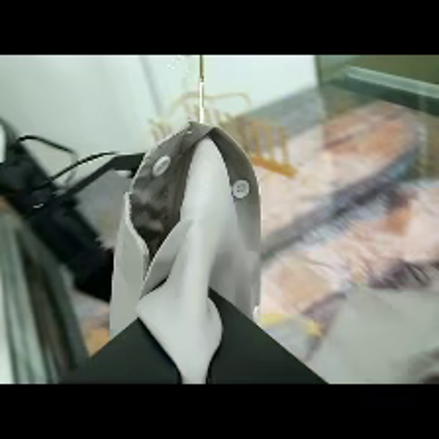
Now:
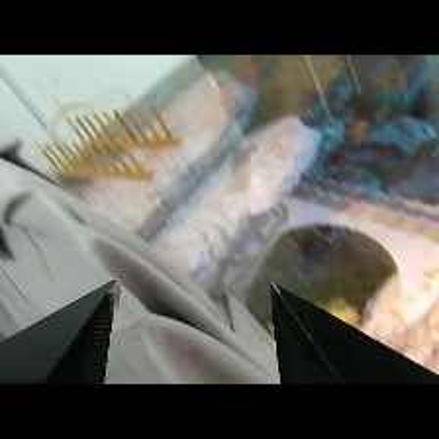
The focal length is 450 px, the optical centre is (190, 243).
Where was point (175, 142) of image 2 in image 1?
[291, 169]
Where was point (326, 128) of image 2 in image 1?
out of view
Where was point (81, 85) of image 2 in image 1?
[210, 78]
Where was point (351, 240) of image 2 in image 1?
out of view
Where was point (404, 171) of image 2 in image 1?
out of view
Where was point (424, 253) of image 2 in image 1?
out of view
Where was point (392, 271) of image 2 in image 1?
out of view
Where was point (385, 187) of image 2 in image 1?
out of view
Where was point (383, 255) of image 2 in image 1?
out of view
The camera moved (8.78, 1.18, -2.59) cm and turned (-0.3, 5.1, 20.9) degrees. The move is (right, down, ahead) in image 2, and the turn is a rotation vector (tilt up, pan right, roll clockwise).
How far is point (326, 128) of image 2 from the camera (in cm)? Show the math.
Match in image 1: out of view, so can't triangulate
Estimated depth ≈ 71.9 cm
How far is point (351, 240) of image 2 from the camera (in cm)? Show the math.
Match in image 1: out of view, so can't triangulate
Estimated depth ≈ 53.4 cm
